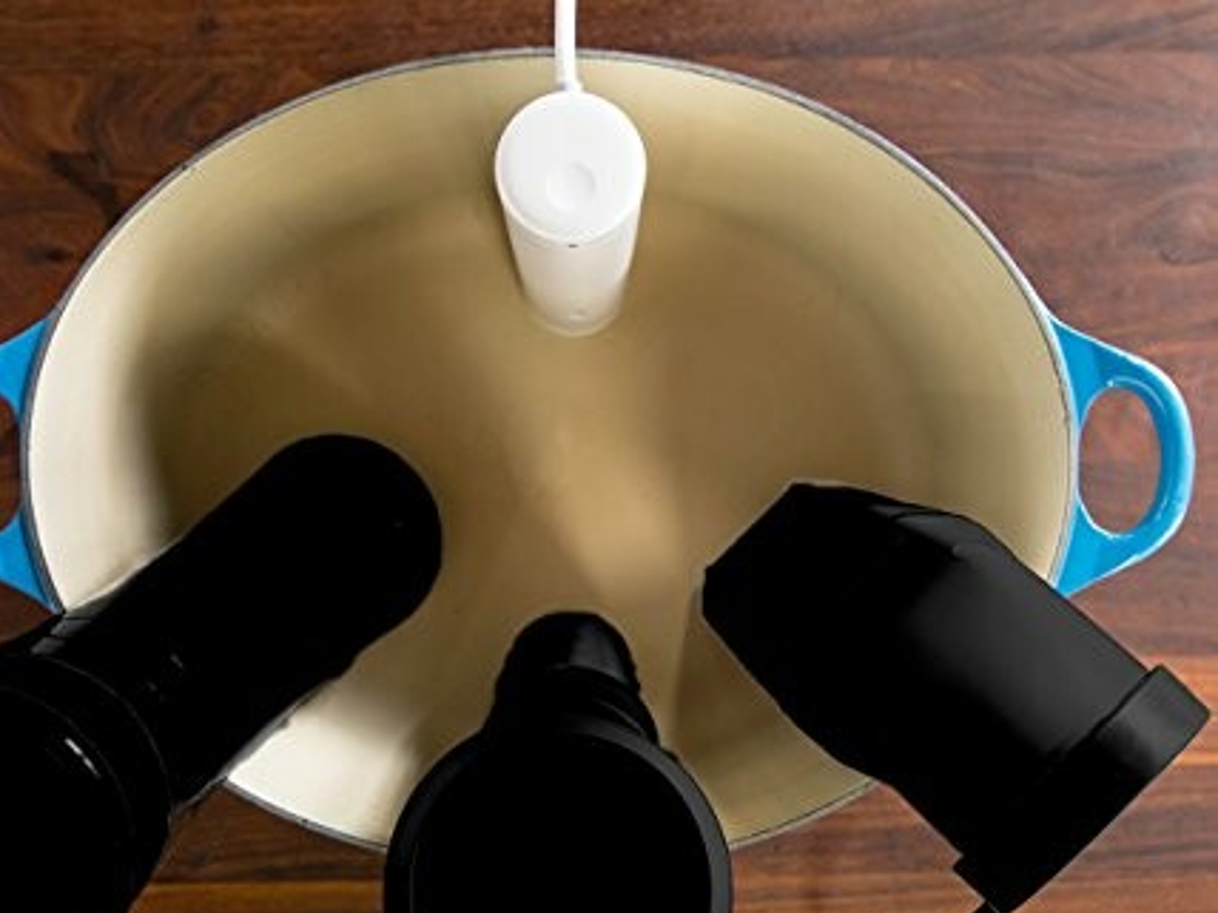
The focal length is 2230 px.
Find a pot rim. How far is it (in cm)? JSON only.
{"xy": [533, 55], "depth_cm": 76.7}
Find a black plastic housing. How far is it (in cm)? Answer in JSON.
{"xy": [109, 726], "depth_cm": 68.7}
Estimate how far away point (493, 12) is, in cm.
85.7
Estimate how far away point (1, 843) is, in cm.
66.9
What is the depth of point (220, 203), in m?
0.820
